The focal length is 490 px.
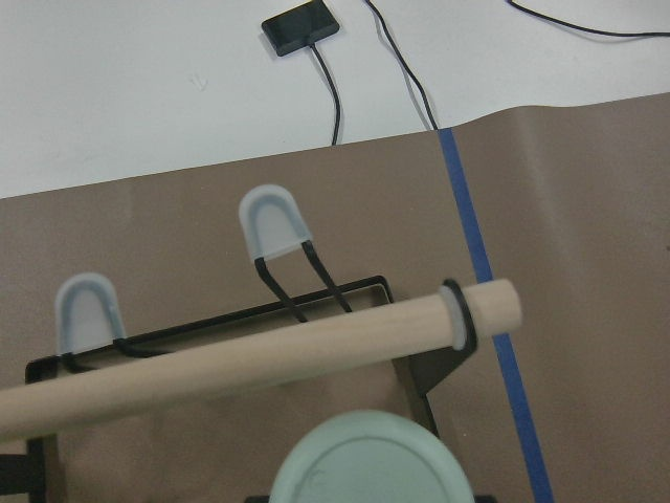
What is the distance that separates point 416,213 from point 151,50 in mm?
377

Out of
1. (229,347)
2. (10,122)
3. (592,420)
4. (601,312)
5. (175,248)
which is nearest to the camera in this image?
(229,347)

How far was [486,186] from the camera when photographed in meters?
0.331

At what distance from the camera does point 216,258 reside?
0.328 m

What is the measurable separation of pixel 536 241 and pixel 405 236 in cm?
8.4

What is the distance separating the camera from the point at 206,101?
0.500 metres

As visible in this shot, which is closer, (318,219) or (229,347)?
(229,347)

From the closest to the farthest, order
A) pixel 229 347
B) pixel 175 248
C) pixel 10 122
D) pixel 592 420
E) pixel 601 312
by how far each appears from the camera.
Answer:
pixel 229 347 < pixel 592 420 < pixel 601 312 < pixel 175 248 < pixel 10 122

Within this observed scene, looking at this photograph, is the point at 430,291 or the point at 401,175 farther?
the point at 401,175

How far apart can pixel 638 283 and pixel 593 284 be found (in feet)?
0.090

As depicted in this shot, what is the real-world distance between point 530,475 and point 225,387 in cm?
21.8

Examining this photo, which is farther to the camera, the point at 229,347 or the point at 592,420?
the point at 592,420

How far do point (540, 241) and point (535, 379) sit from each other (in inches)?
3.48

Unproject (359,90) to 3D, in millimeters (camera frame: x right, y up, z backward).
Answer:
(25, 166, -495)

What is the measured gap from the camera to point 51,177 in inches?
18.88

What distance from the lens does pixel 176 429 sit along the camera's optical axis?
288 mm

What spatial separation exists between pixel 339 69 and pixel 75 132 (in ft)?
0.913

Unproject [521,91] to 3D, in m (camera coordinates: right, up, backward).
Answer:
(0.186, 0.161, -0.483)

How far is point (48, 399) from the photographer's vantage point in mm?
120

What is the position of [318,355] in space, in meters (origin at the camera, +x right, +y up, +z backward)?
(-0.004, -0.026, -0.124)

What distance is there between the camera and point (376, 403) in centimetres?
28.5

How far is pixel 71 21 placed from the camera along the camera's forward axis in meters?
0.551

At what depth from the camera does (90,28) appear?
0.545 meters
